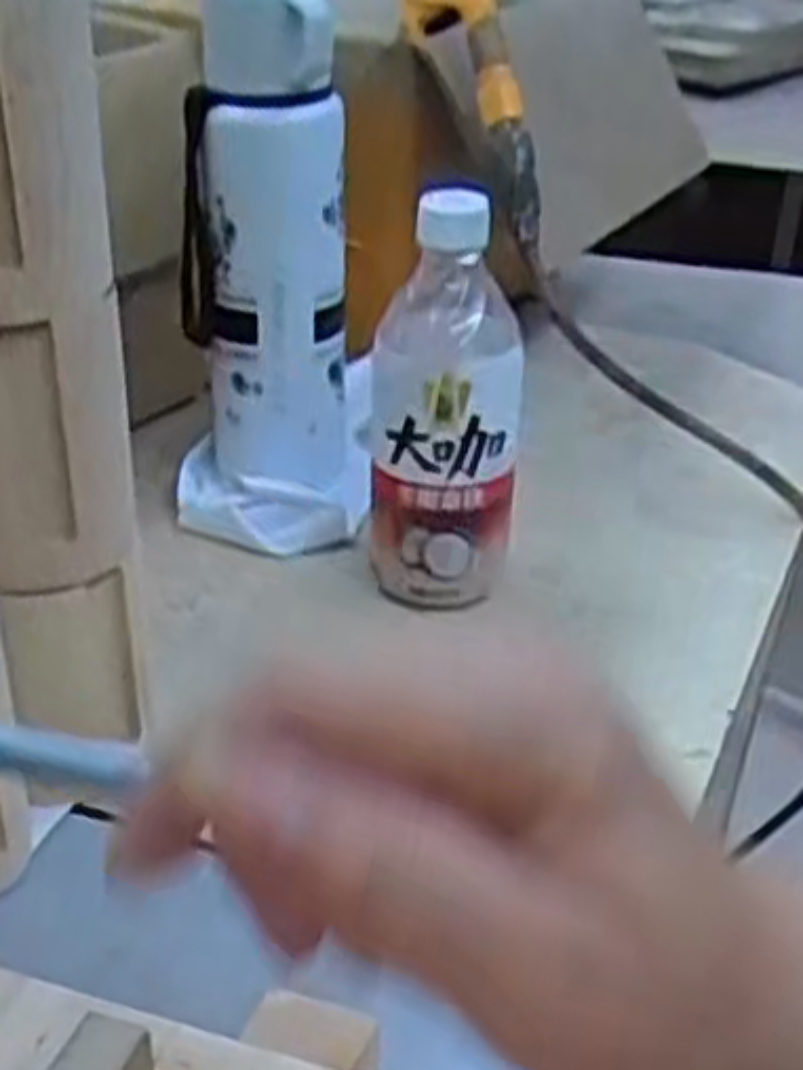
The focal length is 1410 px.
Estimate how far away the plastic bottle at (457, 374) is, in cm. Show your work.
Edge pixels: (455, 187), (439, 611)
Physical size ≈ 19.3 cm
Apparent size = √((455 - 439)² + (611 - 187)²) = 424 px
Distance = focal length · physical size / apparent size = 1410 · 19.3 / 424 = 64.2 cm
